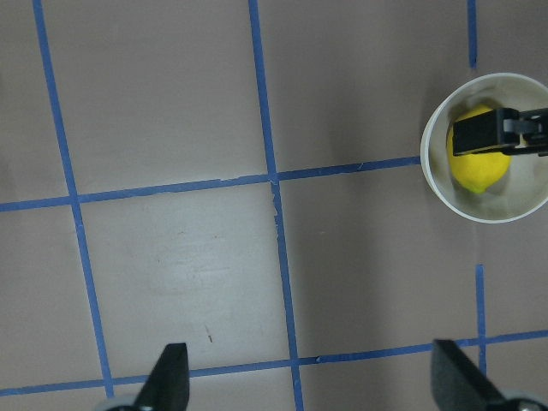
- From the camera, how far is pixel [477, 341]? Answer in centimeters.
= 50.5
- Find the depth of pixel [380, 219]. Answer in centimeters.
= 48.0
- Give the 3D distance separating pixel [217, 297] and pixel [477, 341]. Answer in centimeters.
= 33.4
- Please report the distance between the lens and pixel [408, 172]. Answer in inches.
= 18.6
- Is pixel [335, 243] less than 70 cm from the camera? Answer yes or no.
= Yes
